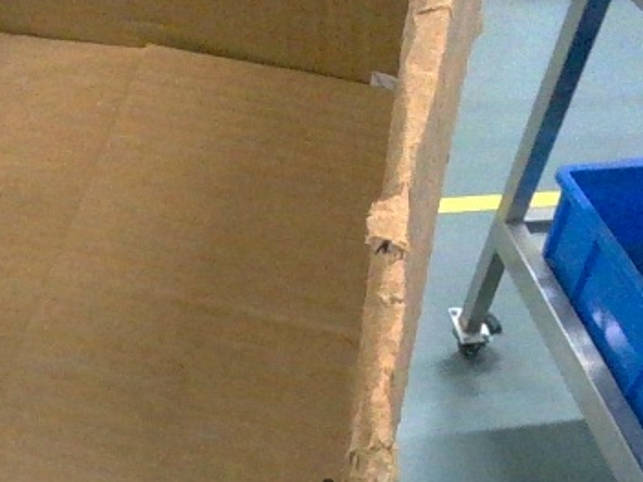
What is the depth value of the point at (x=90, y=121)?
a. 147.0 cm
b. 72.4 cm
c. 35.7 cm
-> c
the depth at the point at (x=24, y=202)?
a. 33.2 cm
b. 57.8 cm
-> a
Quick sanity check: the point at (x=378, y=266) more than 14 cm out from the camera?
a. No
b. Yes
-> a
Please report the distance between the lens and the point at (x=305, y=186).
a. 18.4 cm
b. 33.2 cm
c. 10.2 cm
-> b
